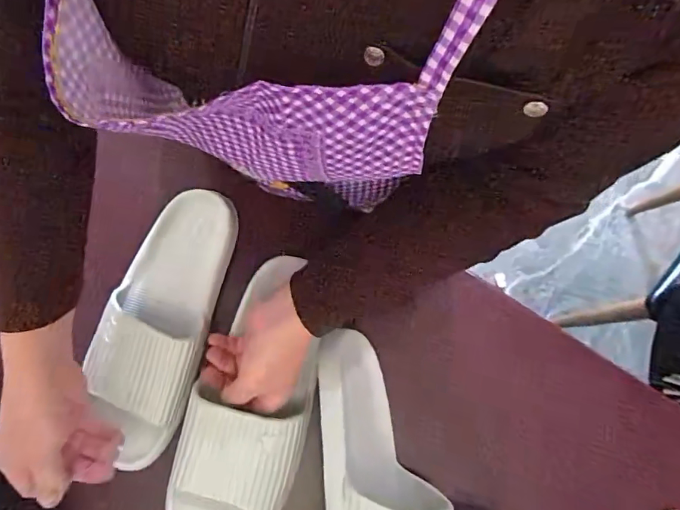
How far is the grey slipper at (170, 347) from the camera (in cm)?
46.9
